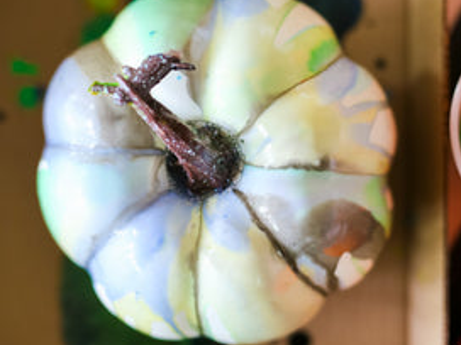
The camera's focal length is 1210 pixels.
Query: Find the distance between the cardboard box flap at (426,139) and the painted pumpkin at (217,163). Roughly is fine.
Result: From the cardboard box flap at (426,139) to the painted pumpkin at (217,163) it is 97 mm.
Query: Estimate the distance from the camera to the cardboard box flap at (426,139). Roughly is fine.
Result: The range from the camera to the cardboard box flap at (426,139) is 448 mm.
Query: Tell me the distance between the camera and the point at (249,66). Roughly is fine.
Result: Seen from the camera, the point at (249,66) lies at a depth of 403 mm.
Query: Please report the distance between the lens and the pumpkin stem at (182,139). Roughly is fine.
Result: From where the picture was taken, the pumpkin stem at (182,139) is about 372 mm away.
